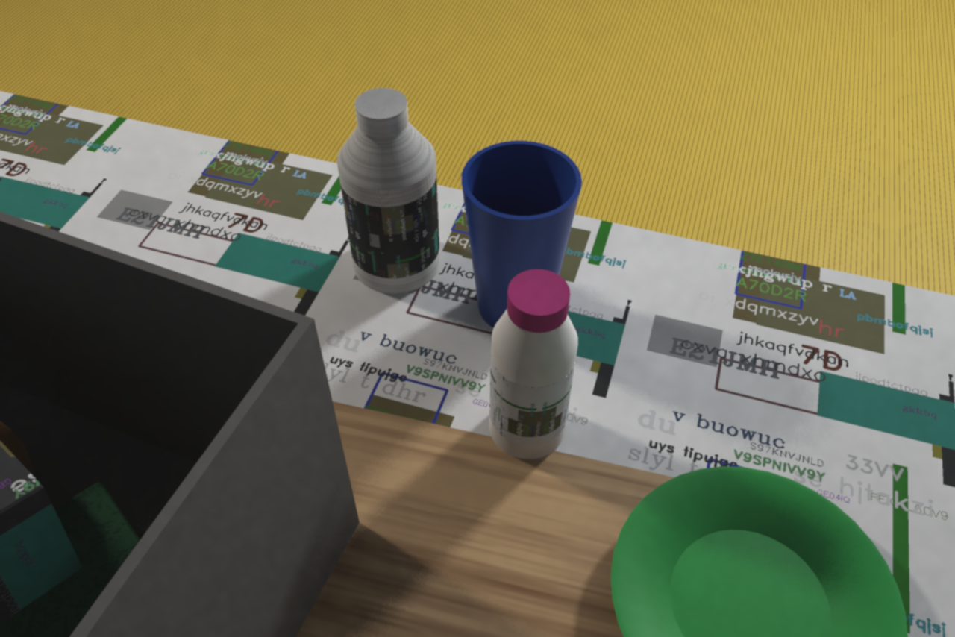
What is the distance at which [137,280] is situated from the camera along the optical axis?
349 millimetres

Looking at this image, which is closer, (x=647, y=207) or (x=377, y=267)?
(x=377, y=267)

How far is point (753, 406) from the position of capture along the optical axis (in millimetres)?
506

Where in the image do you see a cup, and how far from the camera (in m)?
(511,237), 0.465 m

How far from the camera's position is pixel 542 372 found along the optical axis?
41.7 cm

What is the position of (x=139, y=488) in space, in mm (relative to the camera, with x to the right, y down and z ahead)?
(-186, 94, 463)

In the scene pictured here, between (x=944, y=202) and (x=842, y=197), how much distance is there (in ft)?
0.60

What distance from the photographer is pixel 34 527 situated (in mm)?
292

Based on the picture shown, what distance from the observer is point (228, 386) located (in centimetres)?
38.7

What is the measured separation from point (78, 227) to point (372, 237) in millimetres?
235

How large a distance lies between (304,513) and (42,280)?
16.1 cm

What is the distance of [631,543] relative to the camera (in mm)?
431

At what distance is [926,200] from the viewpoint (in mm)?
1527

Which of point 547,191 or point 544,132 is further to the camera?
point 544,132

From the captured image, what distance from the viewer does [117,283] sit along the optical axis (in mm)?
358

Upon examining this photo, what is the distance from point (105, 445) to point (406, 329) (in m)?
0.19

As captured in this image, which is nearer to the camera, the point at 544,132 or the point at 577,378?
the point at 577,378

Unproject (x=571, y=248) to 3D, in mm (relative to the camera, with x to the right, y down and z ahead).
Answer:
(66, -49, 592)
